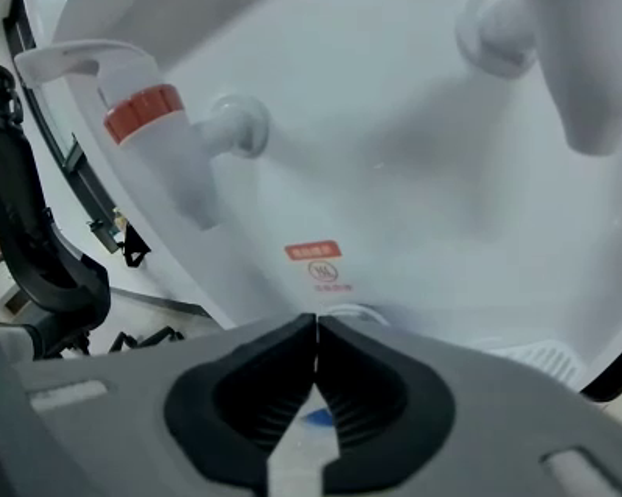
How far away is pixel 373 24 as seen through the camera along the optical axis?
0.175 ft

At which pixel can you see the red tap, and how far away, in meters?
[155,126], 0.053 meters

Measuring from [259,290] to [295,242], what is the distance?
56mm

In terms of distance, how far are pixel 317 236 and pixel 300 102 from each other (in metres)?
0.068

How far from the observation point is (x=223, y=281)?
0.523ft

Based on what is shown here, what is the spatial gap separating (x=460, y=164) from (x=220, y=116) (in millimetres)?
103

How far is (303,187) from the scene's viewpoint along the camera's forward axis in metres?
0.108

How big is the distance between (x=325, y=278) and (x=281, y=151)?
0.267 feet

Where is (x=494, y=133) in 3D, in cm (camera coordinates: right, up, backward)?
(6.6, 3.8, -6.4)

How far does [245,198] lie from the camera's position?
12.5 centimetres

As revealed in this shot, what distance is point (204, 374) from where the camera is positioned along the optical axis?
2.31 inches

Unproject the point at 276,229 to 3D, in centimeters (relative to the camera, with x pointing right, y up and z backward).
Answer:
(-1.9, 1.0, -13.3)

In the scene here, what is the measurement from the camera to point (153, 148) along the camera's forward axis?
56mm

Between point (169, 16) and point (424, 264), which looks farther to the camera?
point (424, 264)

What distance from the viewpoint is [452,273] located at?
0.113 m

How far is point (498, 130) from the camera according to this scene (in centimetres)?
6.3

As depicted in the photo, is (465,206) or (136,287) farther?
(136,287)

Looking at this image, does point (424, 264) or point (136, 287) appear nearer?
point (424, 264)
